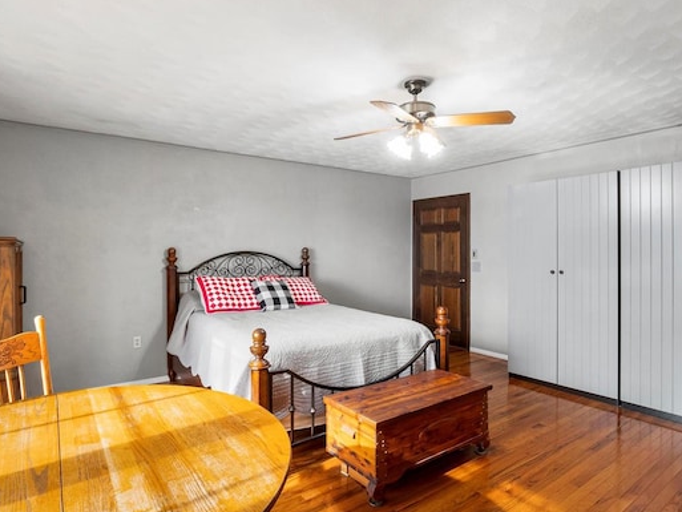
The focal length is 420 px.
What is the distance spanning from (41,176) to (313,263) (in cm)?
292

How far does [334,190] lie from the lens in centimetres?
547

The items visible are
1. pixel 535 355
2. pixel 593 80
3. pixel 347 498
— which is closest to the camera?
pixel 347 498

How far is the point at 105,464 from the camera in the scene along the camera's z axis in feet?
3.44

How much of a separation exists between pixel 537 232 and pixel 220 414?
12.3 feet

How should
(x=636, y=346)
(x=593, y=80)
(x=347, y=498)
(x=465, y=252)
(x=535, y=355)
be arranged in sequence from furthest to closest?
(x=465, y=252) → (x=535, y=355) → (x=636, y=346) → (x=593, y=80) → (x=347, y=498)

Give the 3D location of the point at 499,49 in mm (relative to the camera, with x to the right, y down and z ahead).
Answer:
(862, -1125, 2296)

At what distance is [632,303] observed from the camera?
3.58 meters

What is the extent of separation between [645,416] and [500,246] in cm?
230

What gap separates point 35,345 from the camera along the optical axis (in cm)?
171

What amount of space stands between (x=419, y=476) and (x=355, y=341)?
3.00 ft

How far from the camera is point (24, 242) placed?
3563 millimetres

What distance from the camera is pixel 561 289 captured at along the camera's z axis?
4.02 metres

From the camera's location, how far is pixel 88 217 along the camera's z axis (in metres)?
3.84

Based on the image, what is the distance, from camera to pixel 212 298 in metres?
3.88

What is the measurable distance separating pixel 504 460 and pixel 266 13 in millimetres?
2861

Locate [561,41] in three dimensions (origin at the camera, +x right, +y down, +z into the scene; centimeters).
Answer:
(116, -112, 221)

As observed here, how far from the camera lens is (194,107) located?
3.18m

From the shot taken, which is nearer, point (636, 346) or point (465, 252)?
point (636, 346)

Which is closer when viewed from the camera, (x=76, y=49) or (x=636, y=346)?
(x=76, y=49)

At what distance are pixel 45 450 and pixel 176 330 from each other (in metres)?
2.99

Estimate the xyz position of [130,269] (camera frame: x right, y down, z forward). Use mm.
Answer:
(-2047, 129, 4051)

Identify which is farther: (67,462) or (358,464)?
(358,464)
